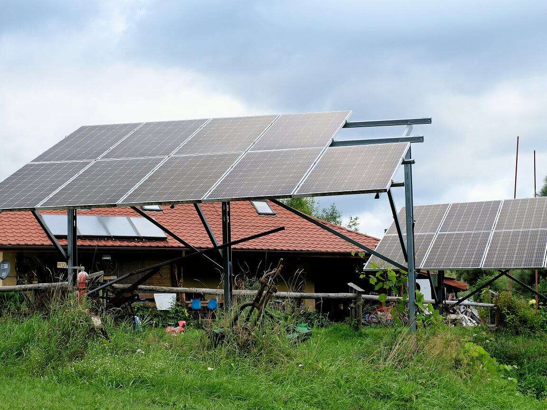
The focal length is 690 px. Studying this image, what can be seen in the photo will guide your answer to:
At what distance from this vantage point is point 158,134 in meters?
13.2

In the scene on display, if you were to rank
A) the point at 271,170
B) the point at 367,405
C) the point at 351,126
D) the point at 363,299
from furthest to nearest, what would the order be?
the point at 363,299 → the point at 351,126 → the point at 271,170 → the point at 367,405

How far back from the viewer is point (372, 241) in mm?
23776

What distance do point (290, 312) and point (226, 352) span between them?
2.46 m

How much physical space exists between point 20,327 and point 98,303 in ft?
6.75

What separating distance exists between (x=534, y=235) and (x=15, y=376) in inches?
404

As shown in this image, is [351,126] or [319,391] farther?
[351,126]

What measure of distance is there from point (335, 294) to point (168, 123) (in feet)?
17.2

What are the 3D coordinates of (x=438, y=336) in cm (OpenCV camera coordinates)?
(232, 186, 974)

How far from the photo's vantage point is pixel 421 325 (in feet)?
33.6

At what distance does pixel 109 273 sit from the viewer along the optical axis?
18753mm

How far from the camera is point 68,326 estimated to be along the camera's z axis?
30.0ft

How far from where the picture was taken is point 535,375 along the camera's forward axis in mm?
11118

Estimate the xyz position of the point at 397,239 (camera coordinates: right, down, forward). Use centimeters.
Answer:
(277, 78, 1539)

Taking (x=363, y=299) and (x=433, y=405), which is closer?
(x=433, y=405)

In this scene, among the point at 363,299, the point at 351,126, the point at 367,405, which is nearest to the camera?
the point at 367,405

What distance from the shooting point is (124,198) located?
1020cm

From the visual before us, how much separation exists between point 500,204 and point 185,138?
7657mm

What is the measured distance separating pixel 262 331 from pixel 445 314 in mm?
5175

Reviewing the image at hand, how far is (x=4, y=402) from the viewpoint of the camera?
7489mm

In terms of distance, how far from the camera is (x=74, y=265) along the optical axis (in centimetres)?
1092

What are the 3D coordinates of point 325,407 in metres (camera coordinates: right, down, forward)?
(0.58, 2.28, 7.76)

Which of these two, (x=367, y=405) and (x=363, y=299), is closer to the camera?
(x=367, y=405)
